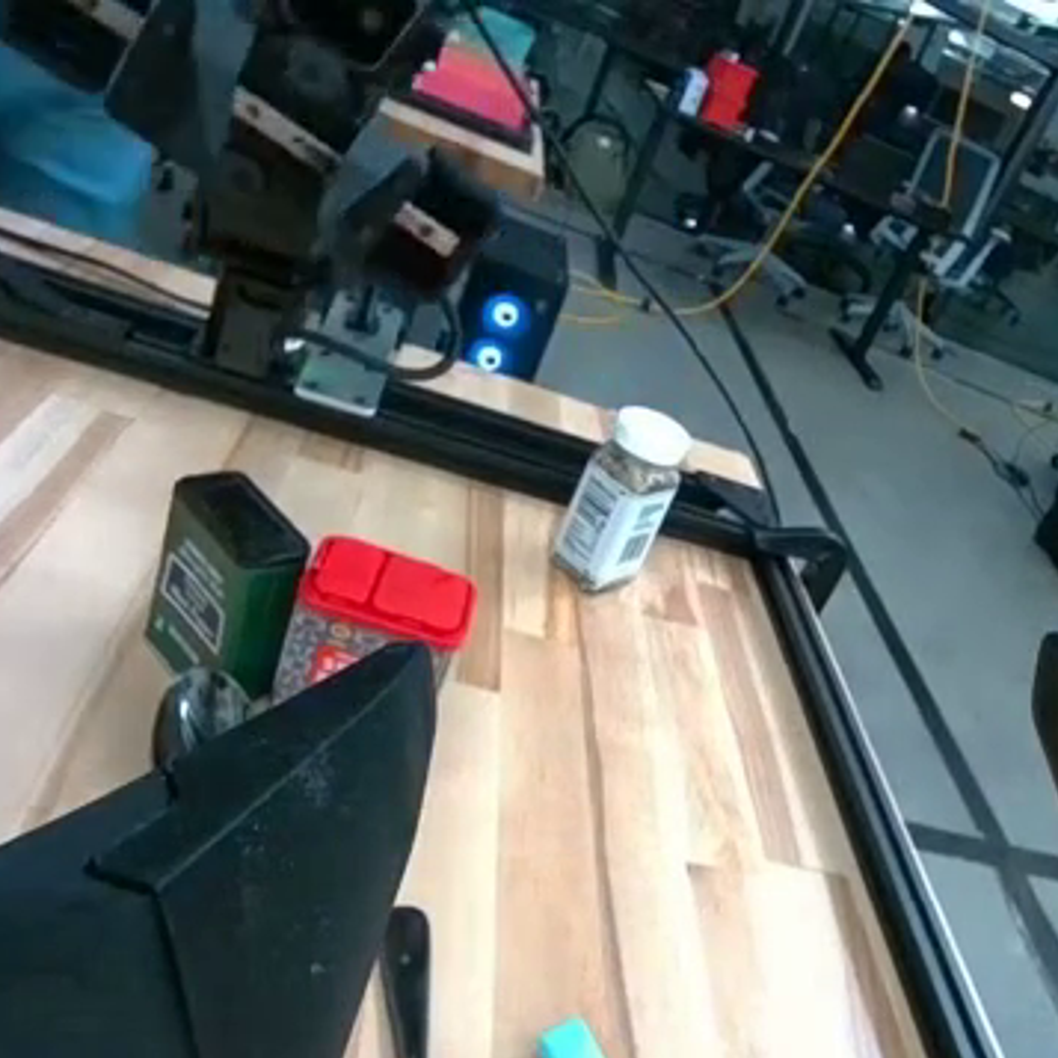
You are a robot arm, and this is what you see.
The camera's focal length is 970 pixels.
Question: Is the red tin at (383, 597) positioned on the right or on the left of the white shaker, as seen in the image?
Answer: left

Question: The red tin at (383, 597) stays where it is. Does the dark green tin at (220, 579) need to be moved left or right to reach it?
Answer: right

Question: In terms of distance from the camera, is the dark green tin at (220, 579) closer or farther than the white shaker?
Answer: closer

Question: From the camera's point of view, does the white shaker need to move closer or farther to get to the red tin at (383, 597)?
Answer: closer

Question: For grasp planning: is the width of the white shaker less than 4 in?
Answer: yes

